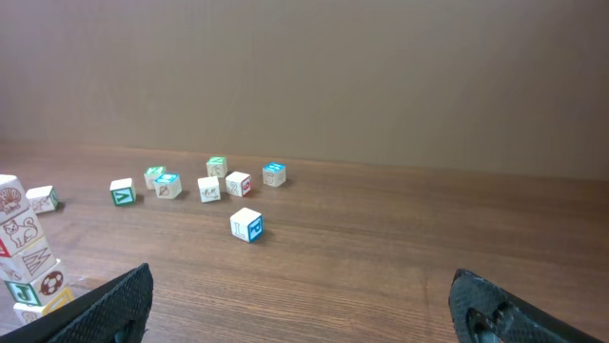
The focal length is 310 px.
Please work out how wide the pale cube near (240,179) is.
1: 16 millimetres
2: 39 millimetres
3: 25 millimetres
4: 10 millimetres
2

Verify: width of the blue-faced cube near (245,219) > 30 millimetres?
1: Yes
2: No
1

What's farther from the viewpoint: the pale cube near (240,179) or the blue-faced cube near (245,219)?
1: the blue-faced cube
2: the pale cube
2

